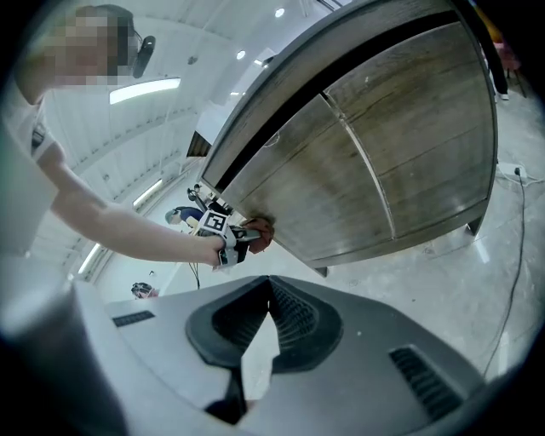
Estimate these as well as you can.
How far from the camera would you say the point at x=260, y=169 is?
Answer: The camera sees the point at x=260, y=169 at a depth of 0.299 metres.
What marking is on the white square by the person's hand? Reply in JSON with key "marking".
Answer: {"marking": "black and white square marker pattern"}
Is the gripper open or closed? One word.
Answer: Closed
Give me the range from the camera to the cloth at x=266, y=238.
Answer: From the viewpoint of this photo, the cloth at x=266, y=238 is 0.423 metres away.
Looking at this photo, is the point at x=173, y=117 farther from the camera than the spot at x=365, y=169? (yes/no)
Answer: yes
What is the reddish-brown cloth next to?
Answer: The reddish-brown cloth is next to the wooden cabinet.
